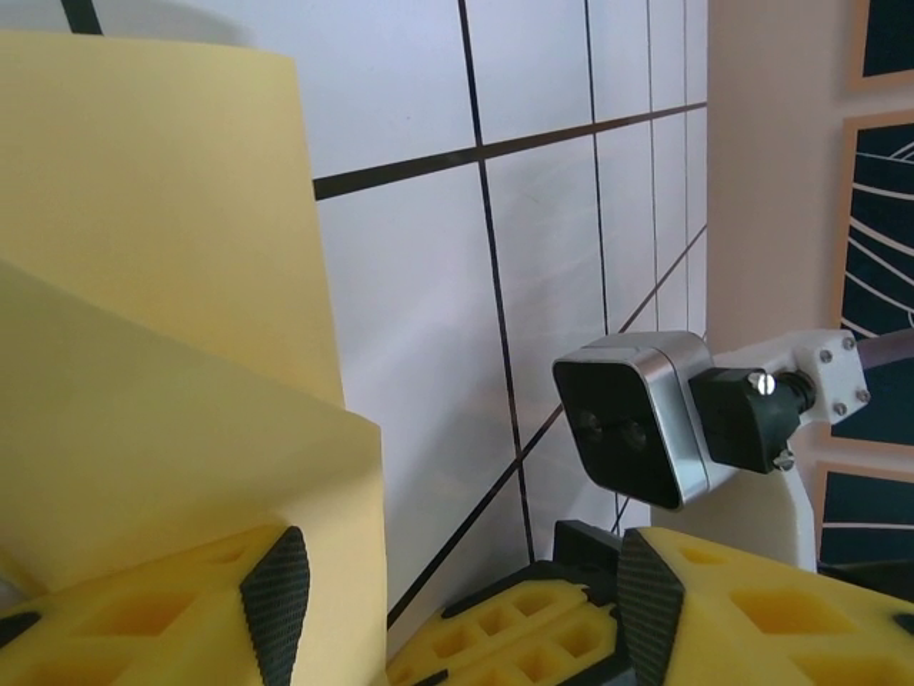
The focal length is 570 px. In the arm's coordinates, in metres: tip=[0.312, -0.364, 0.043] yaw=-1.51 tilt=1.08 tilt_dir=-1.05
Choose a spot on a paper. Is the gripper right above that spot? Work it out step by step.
Paper: pixel (173, 418)
Spot straight below the gripper: (336, 520)
Offset right in the picture ≈ -0.033 m
Offset up in the picture ≈ 0.025 m
Picture right, in the arm's axes = (cos(yaw), sin(yaw)) = (cos(-1.51), sin(-1.51)) = (0.061, -0.998)
Picture up, in the arm's axes = (-sin(yaw), cos(yaw)) = (0.998, 0.061)
Move = offset right × picture right + offset up × picture up = -0.033 × (0.061, -0.998) + 0.025 × (0.998, 0.061) = (0.023, 0.034) m
New position = tip + move = (0.312, -0.364) + (0.023, 0.034) = (0.335, -0.330) m
Length of the move = √(0.023² + 0.034²) = 0.041 m
Lined up (within 0.02 m)? 0.041 ≥ 0.02, so no
